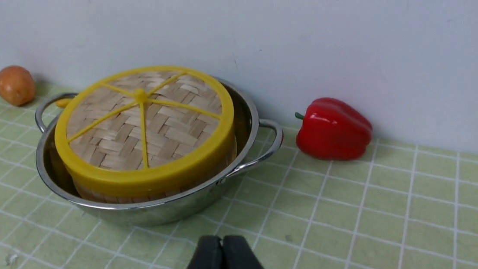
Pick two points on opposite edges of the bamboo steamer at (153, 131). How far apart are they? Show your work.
Physical size ~ 21.5 cm
Opposite edges: (59, 155), (233, 112)
Size in pixels = sqrt((233 - 59)**2 + (155 - 112)**2) = 179 px
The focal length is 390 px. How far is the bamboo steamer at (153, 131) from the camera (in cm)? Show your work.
Depth = focal length * physical size / size in pixels = 390 * 21.5 / 179 = 46.8 cm
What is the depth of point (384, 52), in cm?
46.1
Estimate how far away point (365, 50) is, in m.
0.469
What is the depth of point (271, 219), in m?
0.463
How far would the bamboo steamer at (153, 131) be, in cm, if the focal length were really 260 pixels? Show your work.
Depth = focal length * physical size / size in pixels = 260 * 21.5 / 179 = 31.2 cm
